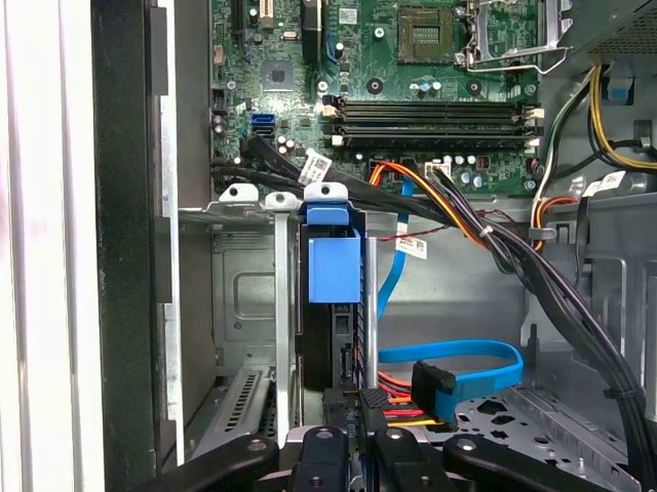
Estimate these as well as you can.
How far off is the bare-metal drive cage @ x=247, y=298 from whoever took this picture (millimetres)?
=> roughly 316 millimetres
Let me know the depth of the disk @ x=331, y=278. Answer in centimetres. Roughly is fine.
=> roughly 16 centimetres
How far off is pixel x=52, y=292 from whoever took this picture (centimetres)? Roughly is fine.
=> roughly 31 centimetres
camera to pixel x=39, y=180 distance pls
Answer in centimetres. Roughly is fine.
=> roughly 31 centimetres
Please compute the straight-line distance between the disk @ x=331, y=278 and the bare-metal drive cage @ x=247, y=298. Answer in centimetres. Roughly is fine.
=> roughly 17 centimetres
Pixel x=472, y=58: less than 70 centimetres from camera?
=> yes
